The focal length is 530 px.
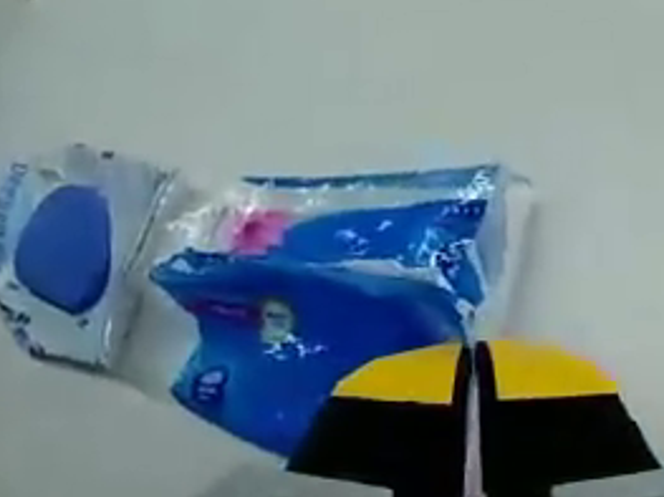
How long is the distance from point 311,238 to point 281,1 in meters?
0.216

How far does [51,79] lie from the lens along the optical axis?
0.493 metres

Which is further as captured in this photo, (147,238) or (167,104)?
(167,104)

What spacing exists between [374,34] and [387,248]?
15.7 cm

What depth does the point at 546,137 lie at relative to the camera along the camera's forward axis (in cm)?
20.2

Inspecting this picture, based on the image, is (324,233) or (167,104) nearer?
(324,233)

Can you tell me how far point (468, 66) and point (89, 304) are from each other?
0.792 ft

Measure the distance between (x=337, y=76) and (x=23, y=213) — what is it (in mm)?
257

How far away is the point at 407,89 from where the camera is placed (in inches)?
9.72

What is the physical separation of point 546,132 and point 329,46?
14.1 centimetres

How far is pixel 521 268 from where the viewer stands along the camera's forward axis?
190 mm

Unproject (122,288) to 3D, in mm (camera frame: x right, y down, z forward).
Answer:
(-117, 28, 283)

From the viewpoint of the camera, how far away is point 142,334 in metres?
0.280

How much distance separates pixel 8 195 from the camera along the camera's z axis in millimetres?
366

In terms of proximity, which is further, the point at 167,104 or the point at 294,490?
the point at 167,104

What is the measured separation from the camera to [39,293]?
0.986 feet

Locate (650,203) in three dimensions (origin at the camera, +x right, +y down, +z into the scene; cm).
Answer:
(11.5, -1.2, 17.1)

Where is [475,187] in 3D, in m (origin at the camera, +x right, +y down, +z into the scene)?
(0.047, -0.019, 0.170)

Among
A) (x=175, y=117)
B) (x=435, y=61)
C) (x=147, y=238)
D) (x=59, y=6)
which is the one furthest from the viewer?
(x=59, y=6)

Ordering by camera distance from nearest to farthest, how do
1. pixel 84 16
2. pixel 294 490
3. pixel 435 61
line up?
pixel 294 490 < pixel 435 61 < pixel 84 16

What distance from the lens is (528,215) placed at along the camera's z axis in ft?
0.638

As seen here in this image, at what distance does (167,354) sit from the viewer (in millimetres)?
266

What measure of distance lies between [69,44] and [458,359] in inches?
22.09
